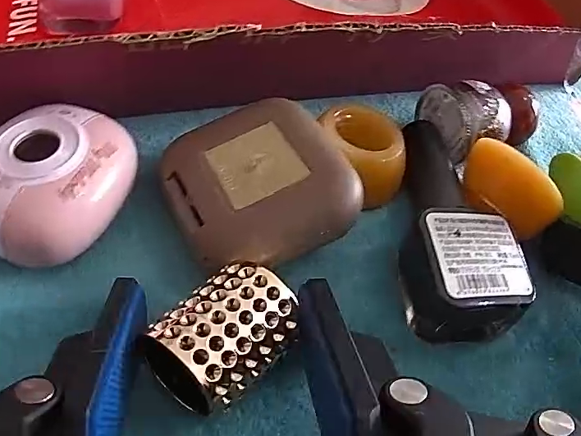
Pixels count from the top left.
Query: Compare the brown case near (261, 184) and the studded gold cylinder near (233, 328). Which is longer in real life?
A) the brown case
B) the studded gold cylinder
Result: A
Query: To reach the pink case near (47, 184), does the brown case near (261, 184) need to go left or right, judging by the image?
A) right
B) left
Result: B
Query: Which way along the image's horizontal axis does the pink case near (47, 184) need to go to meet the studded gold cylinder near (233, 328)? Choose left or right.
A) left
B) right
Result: B
